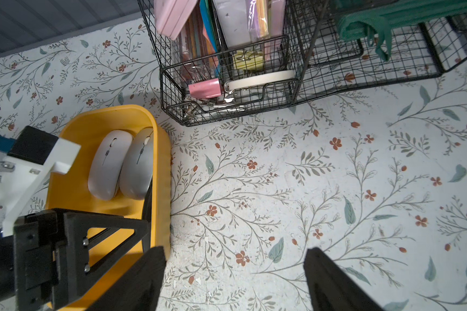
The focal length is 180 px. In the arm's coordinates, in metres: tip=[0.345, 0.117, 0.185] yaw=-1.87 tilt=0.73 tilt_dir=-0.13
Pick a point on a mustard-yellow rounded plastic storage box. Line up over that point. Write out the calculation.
Mustard-yellow rounded plastic storage box: pixel (91, 125)
Where the gripper would land: (255, 222)
Gap right in the image ≈ -0.258 m
Gap up in the image ≈ 0.137 m
Image right, in the arm's axes = (cos(yaw), sin(yaw)) = (cos(-1.87), sin(-1.87)) = (-0.295, -0.956)
Image up, in the arm's axes = (-sin(yaw), cos(yaw)) = (0.956, -0.295)
Move = gap right × image right + gap up × image up = -0.258 × (-0.295, -0.956) + 0.137 × (0.956, -0.295) = (0.207, 0.206) m
Goal = tip + move = (0.345, 0.117) + (0.207, 0.206) = (0.552, 0.323) m
Distance to move = √(0.207² + 0.206²) = 0.292 m
Lined up to begin with (within 0.02 m)? 0.292 ≥ 0.02, so no
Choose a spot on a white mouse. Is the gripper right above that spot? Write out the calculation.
White mouse: pixel (109, 156)
Where the gripper would land: (255, 222)
Gap right in the image ≈ -0.232 m
Gap up in the image ≈ 0.092 m
Image right, in the arm's axes = (cos(yaw), sin(yaw)) = (cos(-1.87), sin(-1.87)) = (-0.295, -0.956)
Image up, in the arm's axes = (-sin(yaw), cos(yaw)) = (0.956, -0.295)
Move = gap right × image right + gap up × image up = -0.232 × (-0.295, -0.956) + 0.092 × (0.956, -0.295) = (0.156, 0.195) m
Goal = tip + move = (0.345, 0.117) + (0.156, 0.195) = (0.501, 0.312) m
Distance to move = √(0.156² + 0.195²) = 0.250 m
Lined up (within 0.02 m)? 0.250 ≥ 0.02, so no
